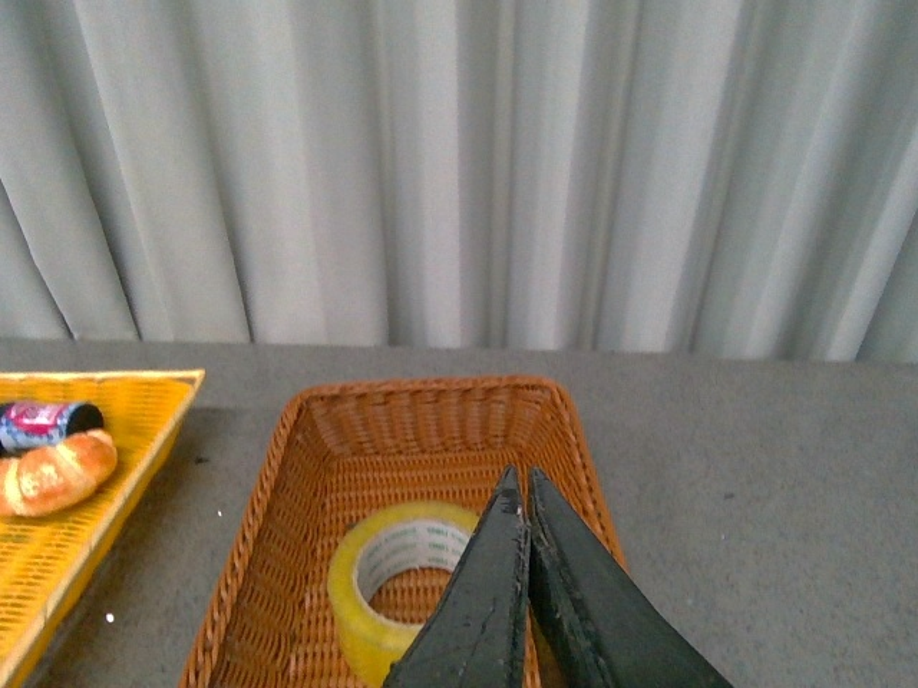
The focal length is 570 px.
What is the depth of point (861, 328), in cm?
65.7
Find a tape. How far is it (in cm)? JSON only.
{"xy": [385, 572], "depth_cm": 38.8}
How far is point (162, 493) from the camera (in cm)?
49.0
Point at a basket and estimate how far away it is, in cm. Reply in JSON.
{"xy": [287, 486], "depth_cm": 42.8}
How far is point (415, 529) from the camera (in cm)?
38.2
